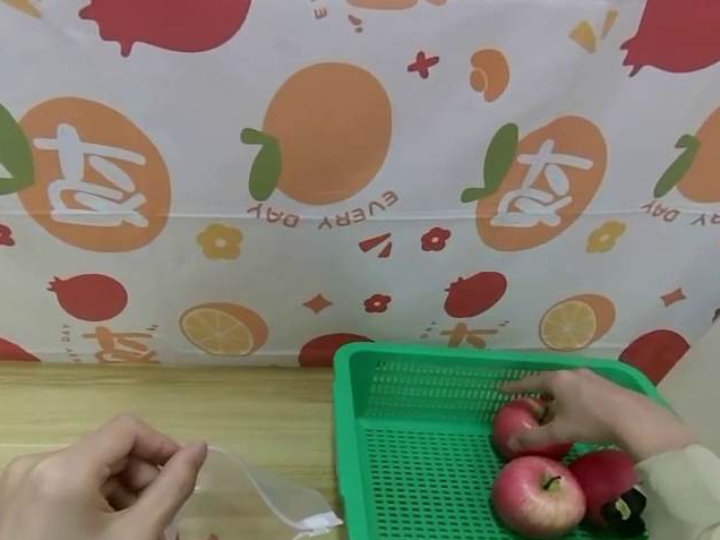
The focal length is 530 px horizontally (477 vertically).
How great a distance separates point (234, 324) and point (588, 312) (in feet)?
1.444

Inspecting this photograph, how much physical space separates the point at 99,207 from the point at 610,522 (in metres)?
0.534

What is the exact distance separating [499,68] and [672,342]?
0.493 m

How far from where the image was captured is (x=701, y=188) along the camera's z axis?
603 millimetres

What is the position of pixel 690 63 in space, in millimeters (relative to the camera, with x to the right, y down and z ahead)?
(281, -194, 508)

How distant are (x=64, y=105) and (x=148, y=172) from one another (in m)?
0.079

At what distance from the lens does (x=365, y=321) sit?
2.037ft

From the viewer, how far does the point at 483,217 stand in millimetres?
556

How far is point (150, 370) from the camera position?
0.603m

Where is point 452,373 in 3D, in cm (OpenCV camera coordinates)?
(10.2, 12.8, 59.9)

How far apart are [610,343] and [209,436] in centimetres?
54.1

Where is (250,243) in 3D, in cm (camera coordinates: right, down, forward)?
(-10.5, -2.8, 50.8)

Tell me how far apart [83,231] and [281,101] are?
8.58 inches

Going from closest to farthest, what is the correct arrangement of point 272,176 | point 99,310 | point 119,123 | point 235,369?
1. point 119,123
2. point 272,176
3. point 99,310
4. point 235,369

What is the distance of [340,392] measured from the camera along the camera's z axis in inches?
19.83

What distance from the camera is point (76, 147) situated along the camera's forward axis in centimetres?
41.8

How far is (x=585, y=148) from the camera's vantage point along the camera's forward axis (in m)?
0.541

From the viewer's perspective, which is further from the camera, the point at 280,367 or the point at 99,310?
the point at 280,367

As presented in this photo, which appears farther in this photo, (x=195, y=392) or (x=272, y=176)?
(x=195, y=392)

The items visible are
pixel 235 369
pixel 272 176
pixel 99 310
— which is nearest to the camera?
pixel 272 176

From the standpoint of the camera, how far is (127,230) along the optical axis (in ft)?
1.553

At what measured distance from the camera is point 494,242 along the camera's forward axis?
1.931 ft
